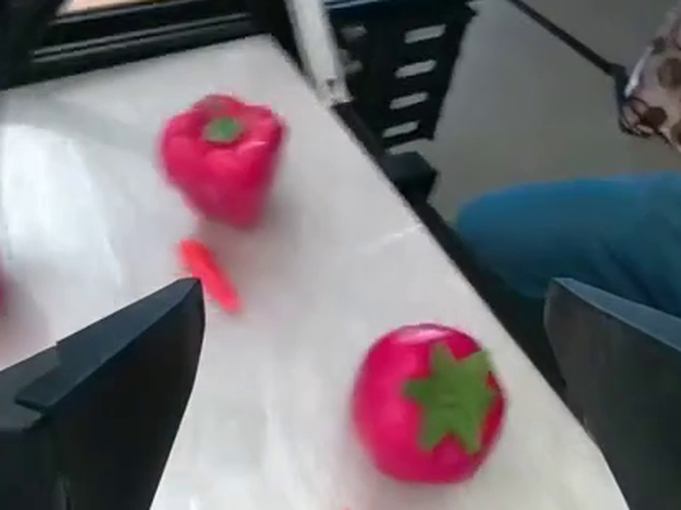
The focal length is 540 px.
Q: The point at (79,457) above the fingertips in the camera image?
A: no
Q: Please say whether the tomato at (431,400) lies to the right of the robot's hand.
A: yes
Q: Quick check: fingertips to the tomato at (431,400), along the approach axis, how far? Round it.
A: 0.07 m
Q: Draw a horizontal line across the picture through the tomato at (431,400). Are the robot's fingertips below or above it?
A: above
